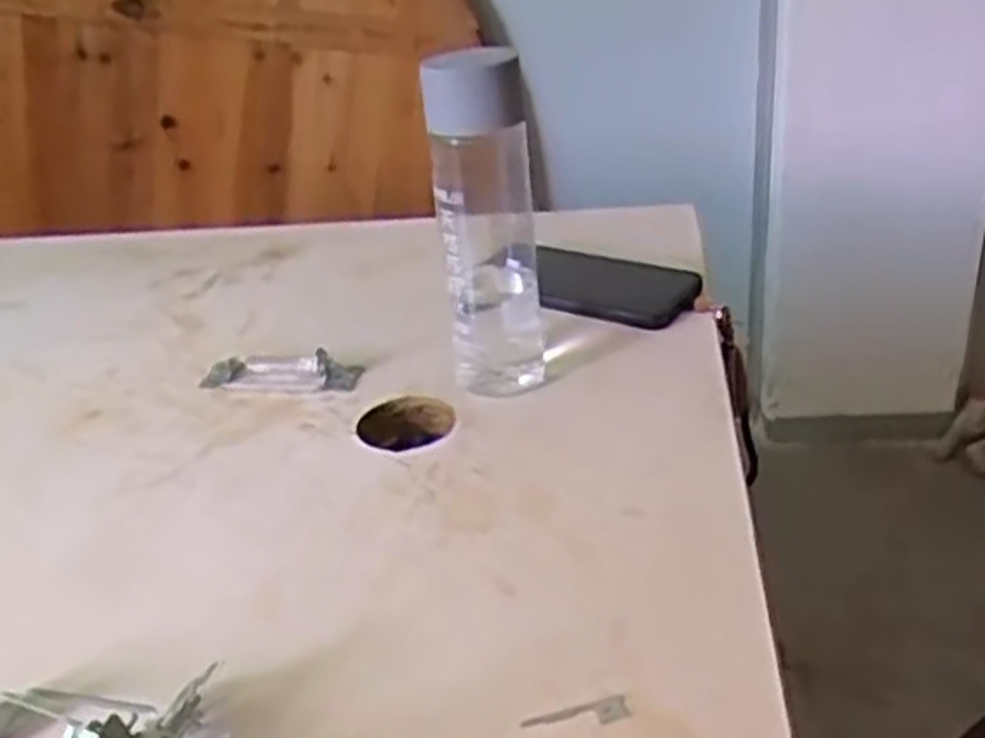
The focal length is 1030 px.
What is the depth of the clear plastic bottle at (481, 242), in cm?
61.7
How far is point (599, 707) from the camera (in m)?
0.42
